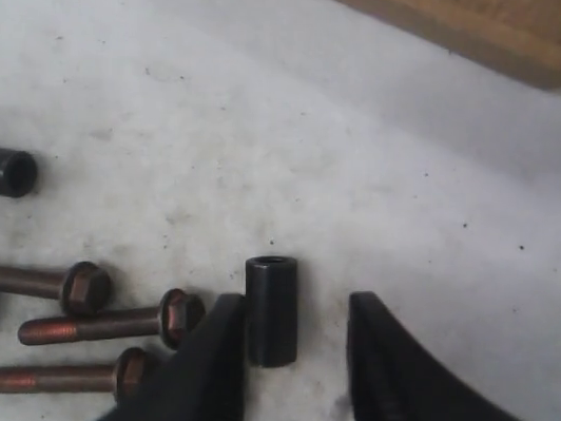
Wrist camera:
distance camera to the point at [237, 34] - 19 cm
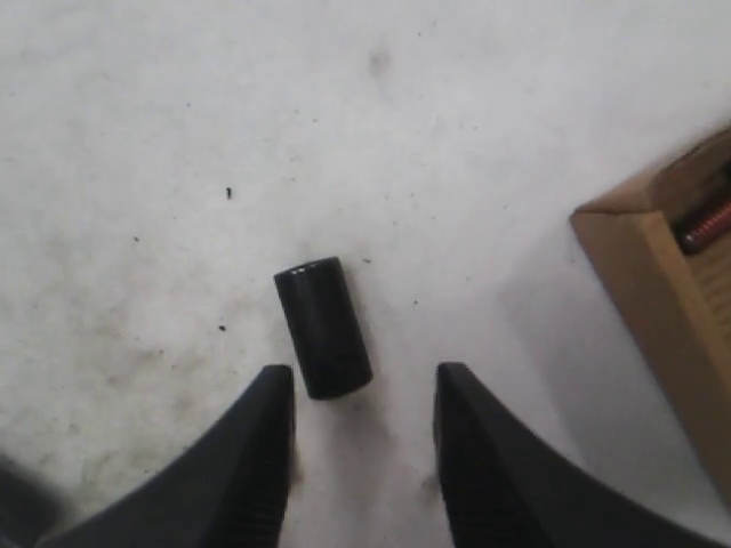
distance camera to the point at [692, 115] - 17 cm
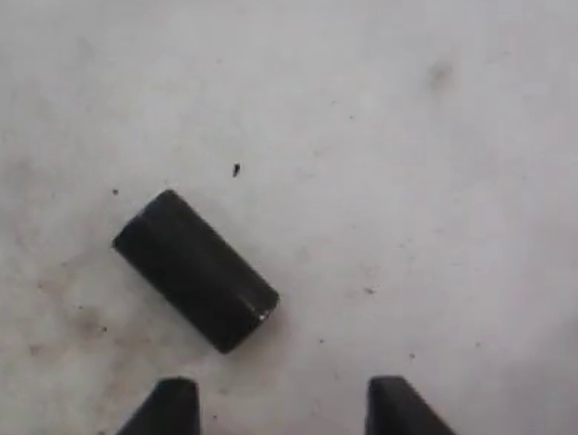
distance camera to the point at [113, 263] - 17 cm
